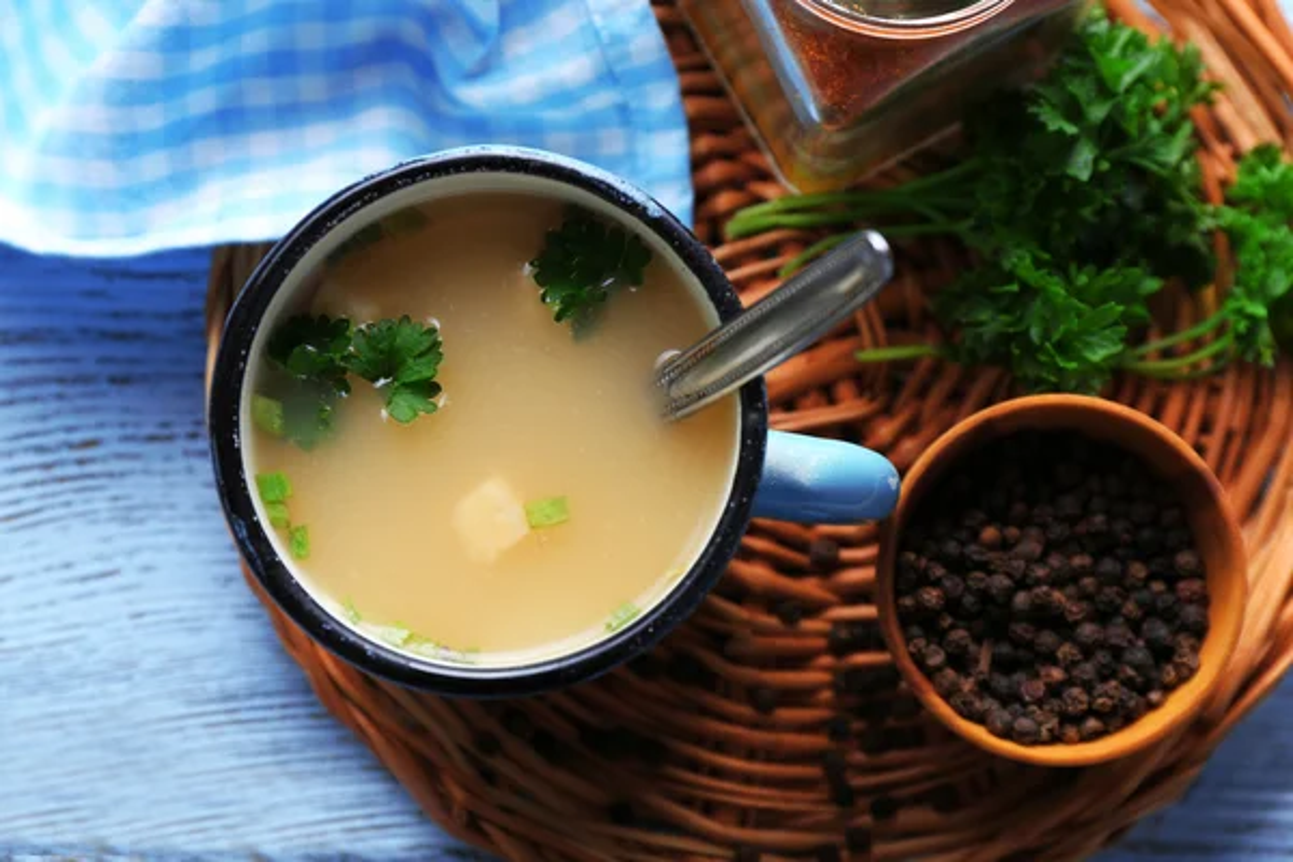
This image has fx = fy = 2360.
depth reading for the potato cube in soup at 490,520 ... 38.3 cm
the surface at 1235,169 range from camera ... 43.1 cm
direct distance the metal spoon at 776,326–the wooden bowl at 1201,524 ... 11.4 cm
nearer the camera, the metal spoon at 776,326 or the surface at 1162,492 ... The metal spoon at 776,326
